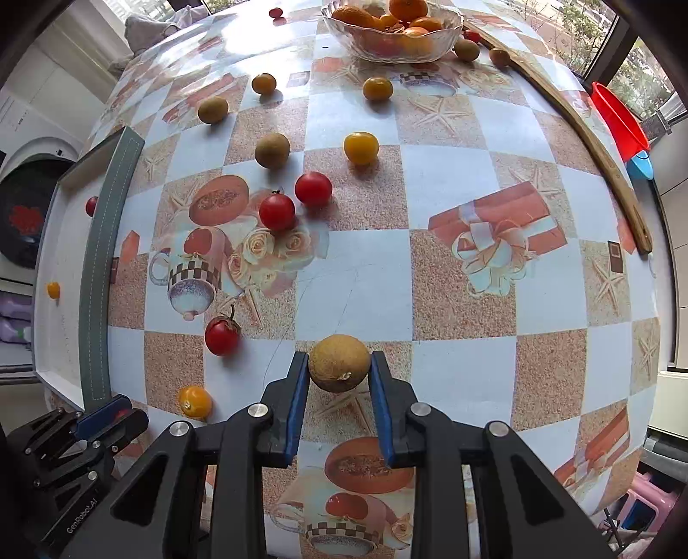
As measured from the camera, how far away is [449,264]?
141mm

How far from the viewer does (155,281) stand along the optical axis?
171 mm

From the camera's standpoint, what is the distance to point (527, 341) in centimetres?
12.8

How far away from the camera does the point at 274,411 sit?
0.076 meters

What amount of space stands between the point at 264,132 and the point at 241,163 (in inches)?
1.23

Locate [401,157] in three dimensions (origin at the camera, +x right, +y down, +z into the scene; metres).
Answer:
(0.042, -0.090, 0.153)

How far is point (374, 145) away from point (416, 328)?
110 mm

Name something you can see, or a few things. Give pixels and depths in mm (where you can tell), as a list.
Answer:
- washing machine (26, 214)
- brown longan (339, 362): 101 mm
- patterned tablecloth (452, 206): 144 mm
- red plastic scoop (619, 115)
- wooden stick (602, 158)

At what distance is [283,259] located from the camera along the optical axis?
156 mm

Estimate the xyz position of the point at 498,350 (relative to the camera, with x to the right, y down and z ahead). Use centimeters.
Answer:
(9.3, 3.3, 13.1)

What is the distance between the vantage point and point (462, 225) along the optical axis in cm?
14.2

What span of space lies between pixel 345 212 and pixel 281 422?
0.401 ft

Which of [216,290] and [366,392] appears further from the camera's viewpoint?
[216,290]

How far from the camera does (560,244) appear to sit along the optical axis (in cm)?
12.9

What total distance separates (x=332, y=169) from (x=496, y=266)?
120 millimetres

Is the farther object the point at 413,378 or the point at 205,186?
the point at 205,186

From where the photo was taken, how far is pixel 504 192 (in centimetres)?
14.0
